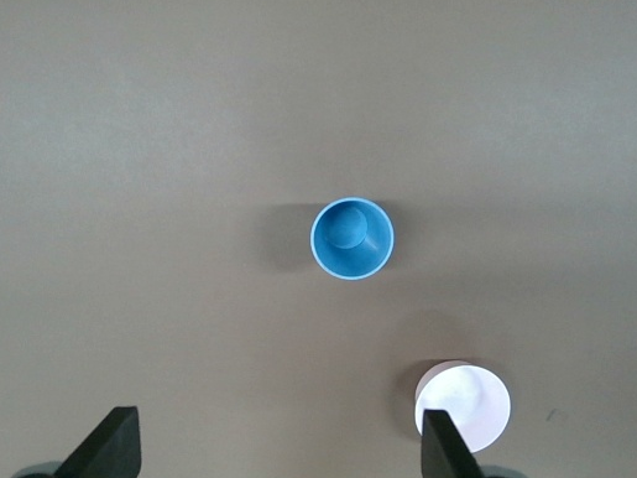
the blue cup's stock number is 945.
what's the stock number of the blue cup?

the blue cup's stock number is 945.

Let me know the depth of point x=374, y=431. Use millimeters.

625 mm.

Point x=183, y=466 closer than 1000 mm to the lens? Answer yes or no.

Yes.

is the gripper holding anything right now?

no, there's nothing held between its fingers.

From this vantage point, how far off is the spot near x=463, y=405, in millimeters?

615 mm.

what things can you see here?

a blue cup, a white cup and two dark gripper fingers

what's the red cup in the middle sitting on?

the cup in the middle is actually blue, and it's sitting on a plain greyish surface.

